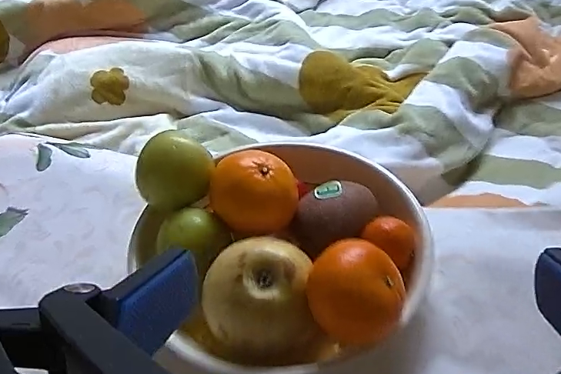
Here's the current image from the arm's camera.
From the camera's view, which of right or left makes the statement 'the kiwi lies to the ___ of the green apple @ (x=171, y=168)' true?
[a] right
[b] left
[a] right
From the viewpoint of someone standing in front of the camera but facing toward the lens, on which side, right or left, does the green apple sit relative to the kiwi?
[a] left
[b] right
[b] right
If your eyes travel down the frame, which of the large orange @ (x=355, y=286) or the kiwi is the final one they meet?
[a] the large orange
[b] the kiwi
[a] the large orange
